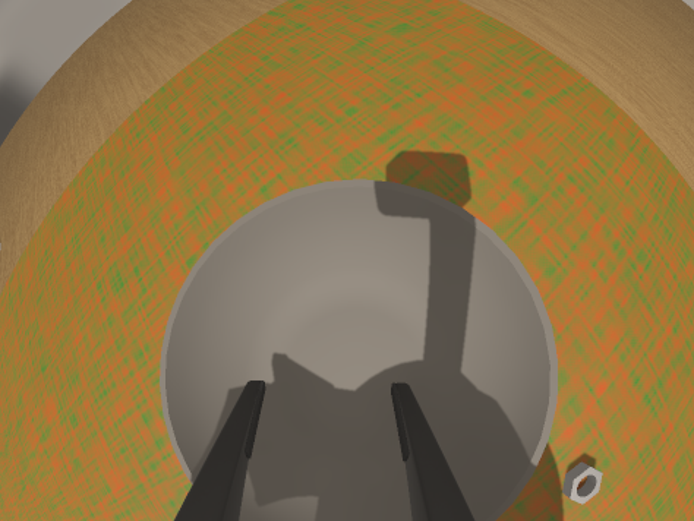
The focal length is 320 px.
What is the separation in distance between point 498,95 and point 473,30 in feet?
0.231

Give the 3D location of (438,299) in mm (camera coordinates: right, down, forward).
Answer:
(35, 15, 118)

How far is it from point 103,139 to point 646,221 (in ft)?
6.675

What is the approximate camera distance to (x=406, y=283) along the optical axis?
12.3 centimetres

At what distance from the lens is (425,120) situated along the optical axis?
153 millimetres

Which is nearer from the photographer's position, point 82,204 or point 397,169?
point 397,169

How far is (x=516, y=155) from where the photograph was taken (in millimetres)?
139

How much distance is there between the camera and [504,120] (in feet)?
0.478

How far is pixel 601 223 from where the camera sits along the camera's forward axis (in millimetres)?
122

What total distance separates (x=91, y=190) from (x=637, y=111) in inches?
66.29

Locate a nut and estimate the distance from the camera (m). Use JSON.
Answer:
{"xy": [587, 486], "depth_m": 0.086}

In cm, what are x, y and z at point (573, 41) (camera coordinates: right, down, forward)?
(108.2, -105.3, 99.5)

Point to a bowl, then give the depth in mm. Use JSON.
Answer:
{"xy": [334, 356], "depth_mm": 123}

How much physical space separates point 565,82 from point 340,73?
14.4 cm

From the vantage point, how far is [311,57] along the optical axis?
0.599 ft

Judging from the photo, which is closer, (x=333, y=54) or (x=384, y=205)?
(x=384, y=205)

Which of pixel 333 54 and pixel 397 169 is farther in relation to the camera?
pixel 333 54

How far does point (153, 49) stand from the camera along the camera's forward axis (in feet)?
5.022

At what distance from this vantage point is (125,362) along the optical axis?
0.471 ft
